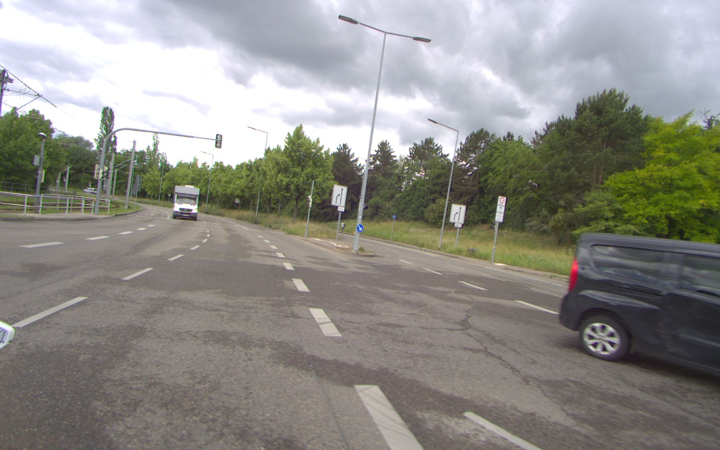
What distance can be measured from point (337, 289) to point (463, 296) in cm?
369

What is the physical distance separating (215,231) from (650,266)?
21.7 metres

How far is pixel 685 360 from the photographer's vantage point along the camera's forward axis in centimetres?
484

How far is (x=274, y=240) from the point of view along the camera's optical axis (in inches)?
868

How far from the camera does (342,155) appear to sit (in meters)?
72.8

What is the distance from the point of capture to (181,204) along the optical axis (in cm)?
3266

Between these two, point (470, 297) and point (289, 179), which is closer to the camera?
point (470, 297)

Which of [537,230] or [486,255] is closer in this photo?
[486,255]

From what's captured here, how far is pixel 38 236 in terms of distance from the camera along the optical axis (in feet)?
37.6

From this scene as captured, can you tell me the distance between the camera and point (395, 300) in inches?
329

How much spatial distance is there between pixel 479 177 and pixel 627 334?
163 ft

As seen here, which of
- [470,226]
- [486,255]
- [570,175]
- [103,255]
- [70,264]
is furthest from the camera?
[470,226]

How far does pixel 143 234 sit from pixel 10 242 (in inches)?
240

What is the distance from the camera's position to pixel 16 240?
10147 mm

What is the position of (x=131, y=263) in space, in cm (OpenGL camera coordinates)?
(-541, -65, -870)

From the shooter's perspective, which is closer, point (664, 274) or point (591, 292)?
point (664, 274)

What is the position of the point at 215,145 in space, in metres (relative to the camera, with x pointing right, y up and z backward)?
(-10.71, 6.32, -27.12)

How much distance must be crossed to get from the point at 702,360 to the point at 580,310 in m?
1.51

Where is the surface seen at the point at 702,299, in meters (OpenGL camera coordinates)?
(4.35, -0.79, -4.72)

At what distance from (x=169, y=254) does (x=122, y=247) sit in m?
1.61

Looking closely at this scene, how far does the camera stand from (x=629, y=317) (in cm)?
525

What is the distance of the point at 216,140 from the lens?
26916 mm

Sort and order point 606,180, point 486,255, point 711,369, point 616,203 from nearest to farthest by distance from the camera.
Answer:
point 711,369, point 486,255, point 616,203, point 606,180
